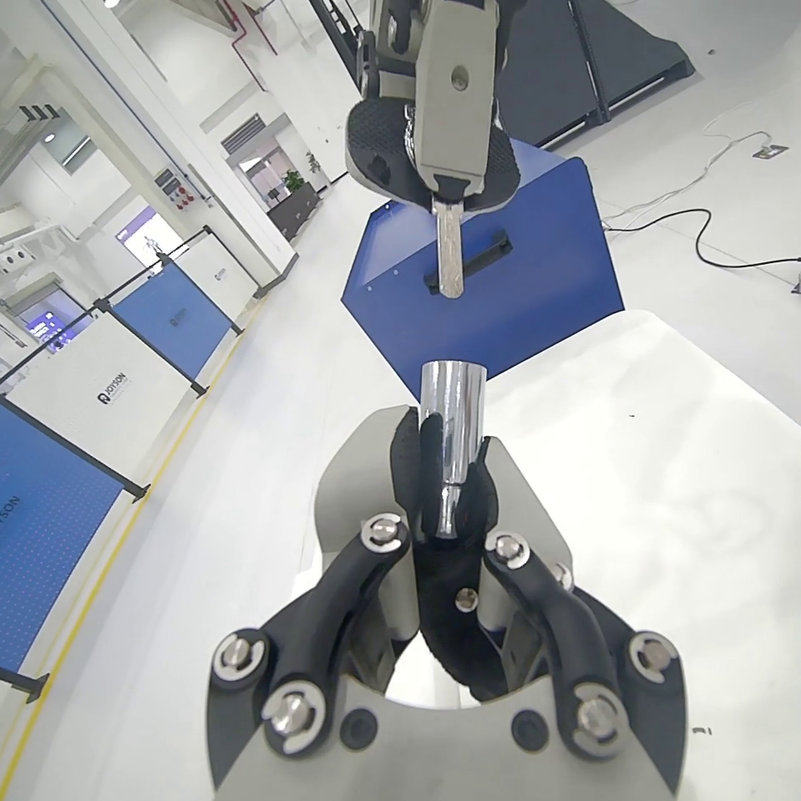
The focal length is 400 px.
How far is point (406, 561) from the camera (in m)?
0.086
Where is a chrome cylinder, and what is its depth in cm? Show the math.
Position in the image: (453, 387)
Endpoints: (444, 538), (455, 361)
Size in pixels = √((455 − 444)² + (538 − 361)²) = 177 px
Real size ≈ 5.1 cm
Distance = focal length × real size ÷ size in pixels = 400 × 5.1 ÷ 177 = 11.5 cm
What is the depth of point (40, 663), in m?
2.046
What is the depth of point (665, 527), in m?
0.370
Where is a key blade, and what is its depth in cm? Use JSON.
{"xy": [449, 212], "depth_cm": 12.4}
